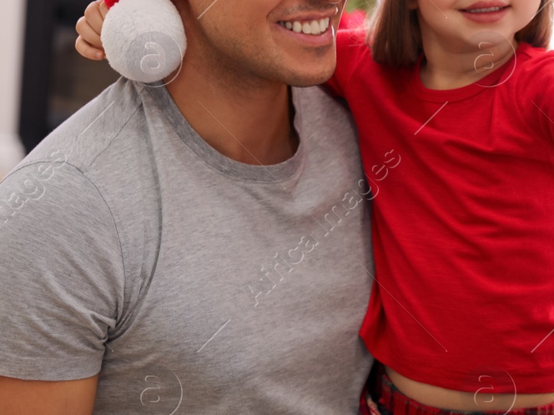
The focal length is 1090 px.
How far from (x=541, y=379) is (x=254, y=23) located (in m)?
0.58

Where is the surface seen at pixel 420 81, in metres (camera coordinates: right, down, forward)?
(0.20, -0.17, 1.50)

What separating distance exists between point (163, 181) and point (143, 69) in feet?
0.47

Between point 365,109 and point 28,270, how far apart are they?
55 cm

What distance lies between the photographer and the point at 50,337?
3.93ft

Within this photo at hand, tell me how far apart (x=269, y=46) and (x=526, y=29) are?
1.20 ft

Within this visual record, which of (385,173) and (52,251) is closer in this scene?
(52,251)

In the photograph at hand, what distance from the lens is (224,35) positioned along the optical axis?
138 centimetres

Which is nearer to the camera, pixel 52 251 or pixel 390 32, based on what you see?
pixel 52 251

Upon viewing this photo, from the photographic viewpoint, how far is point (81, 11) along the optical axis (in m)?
4.27

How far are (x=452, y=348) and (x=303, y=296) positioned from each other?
0.65 feet

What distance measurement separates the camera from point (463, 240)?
137 centimetres

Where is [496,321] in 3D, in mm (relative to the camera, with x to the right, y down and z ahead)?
(276, 143, 1353)

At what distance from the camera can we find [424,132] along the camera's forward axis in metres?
1.41

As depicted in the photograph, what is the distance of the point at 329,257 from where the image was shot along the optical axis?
1411 mm

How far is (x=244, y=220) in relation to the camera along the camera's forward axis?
4.41ft

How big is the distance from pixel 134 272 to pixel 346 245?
0.31 meters

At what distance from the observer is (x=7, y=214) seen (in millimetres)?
1216

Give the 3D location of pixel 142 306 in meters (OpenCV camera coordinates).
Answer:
(-0.15, 0.11, 1.26)

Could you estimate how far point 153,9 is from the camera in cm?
136
